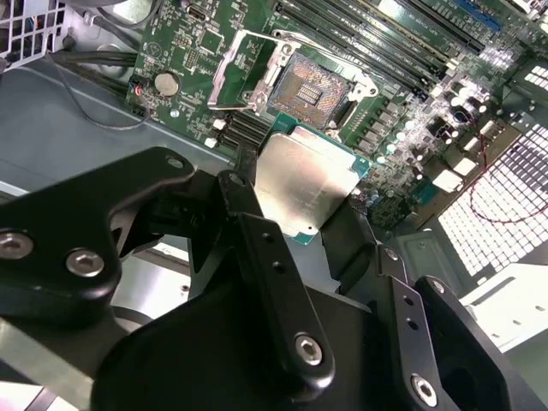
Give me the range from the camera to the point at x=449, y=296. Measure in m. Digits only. 0.111
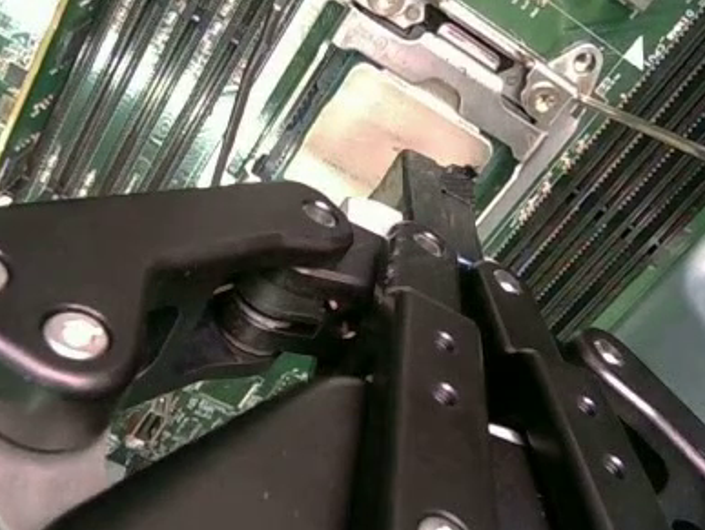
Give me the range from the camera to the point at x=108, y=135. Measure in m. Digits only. 0.181
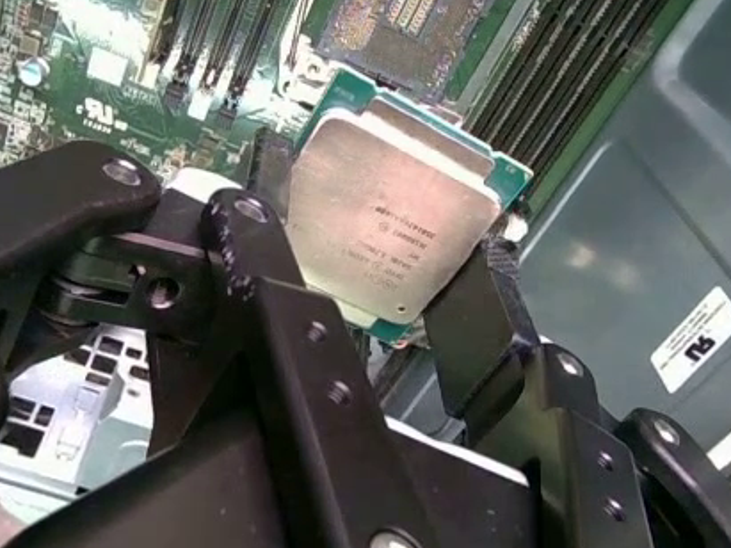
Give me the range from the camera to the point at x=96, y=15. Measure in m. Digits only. 0.248
